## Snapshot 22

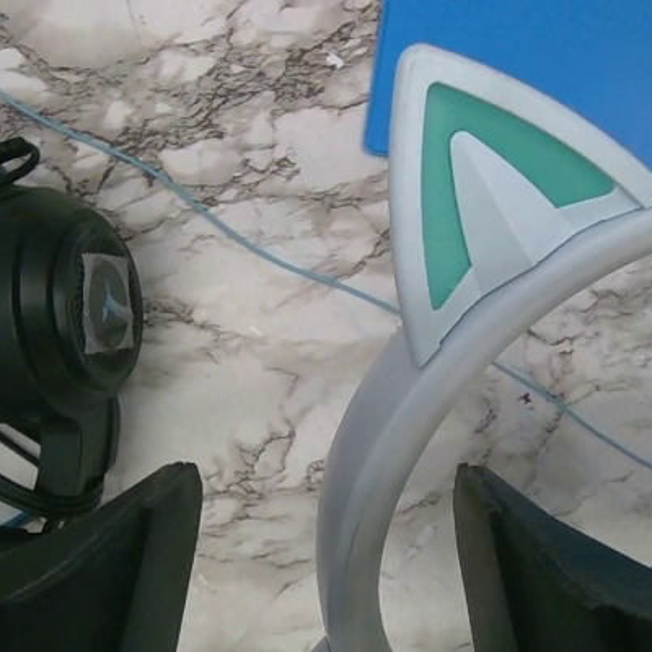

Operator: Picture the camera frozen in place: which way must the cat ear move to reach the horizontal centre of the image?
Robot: Left.
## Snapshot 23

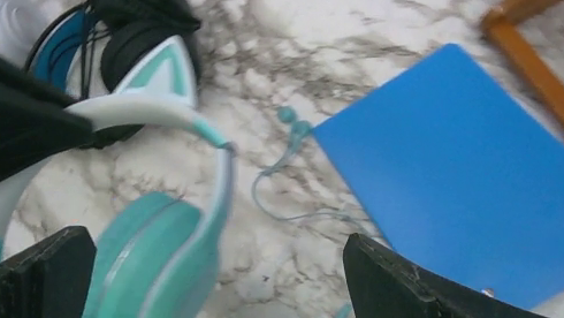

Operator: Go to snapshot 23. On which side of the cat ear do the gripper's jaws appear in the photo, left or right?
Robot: Right.
